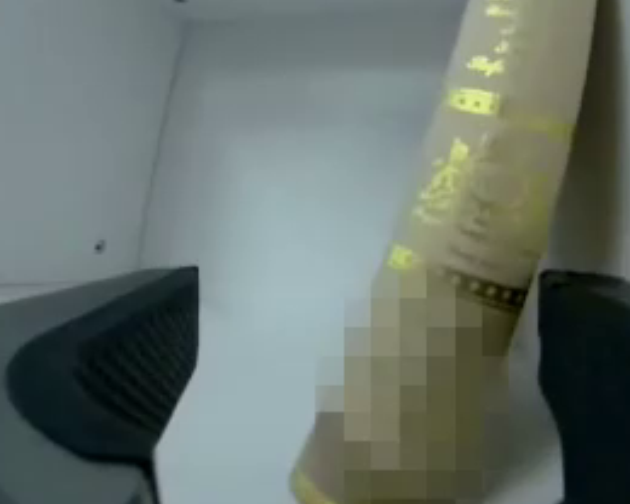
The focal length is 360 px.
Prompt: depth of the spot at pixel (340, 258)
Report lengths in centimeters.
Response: Depth: 33.7 cm.

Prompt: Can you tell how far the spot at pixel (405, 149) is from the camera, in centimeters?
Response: The camera is 30.7 cm from the spot at pixel (405, 149).

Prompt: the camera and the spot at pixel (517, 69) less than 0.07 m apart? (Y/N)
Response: N

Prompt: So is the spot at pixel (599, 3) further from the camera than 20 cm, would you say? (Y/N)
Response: N

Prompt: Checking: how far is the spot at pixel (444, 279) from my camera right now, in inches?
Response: 4.1 in.

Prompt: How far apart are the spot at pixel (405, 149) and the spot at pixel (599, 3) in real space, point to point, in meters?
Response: Best guess: 0.217 m.

